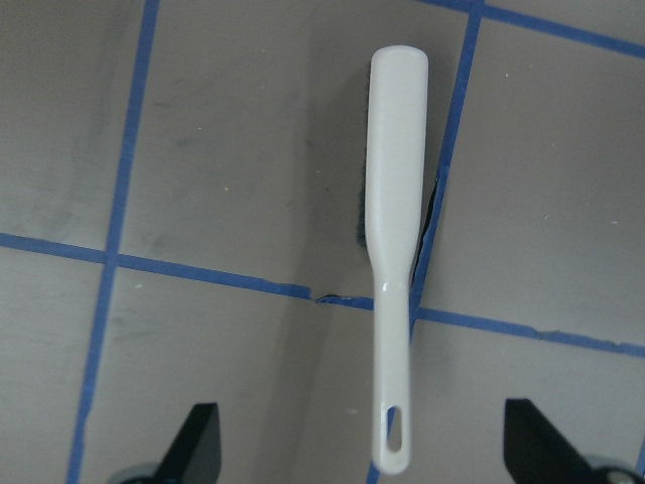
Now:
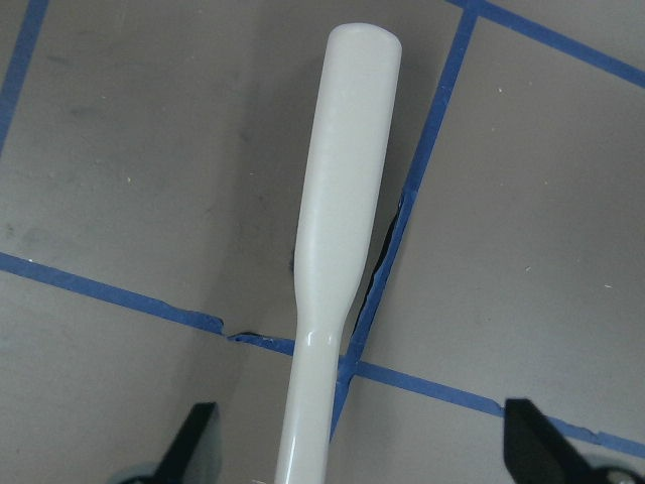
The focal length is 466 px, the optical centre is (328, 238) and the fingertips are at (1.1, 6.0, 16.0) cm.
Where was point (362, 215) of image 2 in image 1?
[413, 191]
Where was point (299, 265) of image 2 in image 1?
[369, 235]
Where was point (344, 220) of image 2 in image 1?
[400, 197]
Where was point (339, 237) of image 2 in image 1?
[398, 211]
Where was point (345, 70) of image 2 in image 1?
[387, 83]
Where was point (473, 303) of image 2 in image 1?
[504, 250]
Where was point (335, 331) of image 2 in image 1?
[403, 281]
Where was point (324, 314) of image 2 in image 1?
[393, 270]
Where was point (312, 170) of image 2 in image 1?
[371, 162]
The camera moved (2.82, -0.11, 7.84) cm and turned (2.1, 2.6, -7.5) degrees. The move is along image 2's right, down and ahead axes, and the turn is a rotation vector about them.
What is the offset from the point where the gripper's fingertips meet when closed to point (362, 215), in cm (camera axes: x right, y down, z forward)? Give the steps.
Match in image 1: (413, 191)
Lens distortion: small
Without the rotation = (413, 191) rotated by (-2.1, -2.6, 7.5) degrees = (395, 218)
Parallax in x = 395 - 362 = 33 px
Pixels from centre = 395 - 328 = 67 px
Depth = (focal length * move right - pixels from centre * move ahead) / parallax = (466 * 2.82 - 67 * 7.84) / 33 = (1314.12 - 525.28) / 33 = 788.84 / 33 = 23.9 cm
Right of the camera = (x - centre x) * depth / focal length = (362 - 328) * 23.9 / 466 = 1.7 cm
Down from the camera = (y - centre y) * depth / focal length = (215 - 238) * 23.9 / 466 = -1.2 cm
Offset = (right, down, depth) - fingertips = (1.7, -1.2, 23.9) - (1.1, 6.0, 16.0) = (0.6, -7.2, 7.9) cm
Between the fingers? no
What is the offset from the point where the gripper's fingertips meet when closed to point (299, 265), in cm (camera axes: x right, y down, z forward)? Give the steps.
Match in image 1: (369, 235)
Lens distortion: small
Without the rotation = (369, 235) rotated by (-2.1, -2.6, 7.5) degrees = (347, 256)
Parallax in x = 347 - 299 = 48 px
Pixels from centre = 347 - 328 = 19 px
Depth = (focal length * move right - pixels from centre * move ahead) / parallax = (466 * 2.82 - 19 * 7.84) / 48 = (1314.12 - 148.96) / 48 = 1165.16 / 48 = 24.3 cm
Right of the camera = (x - centre x) * depth / focal length = (299 - 328) * 24.3 / 466 = -1.5 cm
Down from the camera = (y - centre y) * depth / focal length = (265 - 238) * 24.3 / 466 = 1.4 cm
Offset = (right, down, depth) - fingertips = (-1.5, 1.4, 24.3) - (1.1, 6.0, 16.0) = (-2.6, -4.6, 8.3) cm
Between the fingers? no
